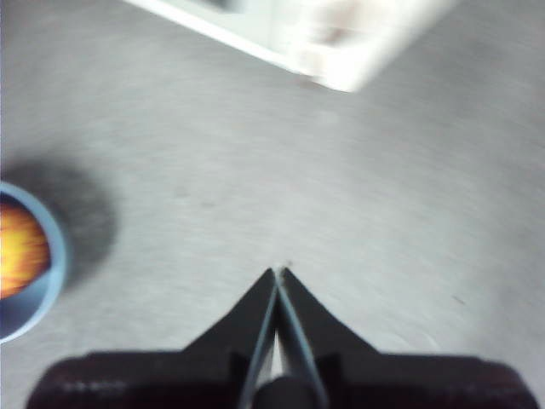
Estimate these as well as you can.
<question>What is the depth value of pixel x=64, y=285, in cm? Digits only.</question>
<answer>33</answer>
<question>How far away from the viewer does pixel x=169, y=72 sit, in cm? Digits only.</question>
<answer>33</answer>
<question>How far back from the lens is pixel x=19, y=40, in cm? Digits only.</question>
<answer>32</answer>
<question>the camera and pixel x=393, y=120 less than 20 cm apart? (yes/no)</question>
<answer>no</answer>
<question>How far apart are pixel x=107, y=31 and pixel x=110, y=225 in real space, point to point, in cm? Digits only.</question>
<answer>16</answer>
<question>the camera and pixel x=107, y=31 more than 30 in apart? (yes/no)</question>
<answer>no</answer>
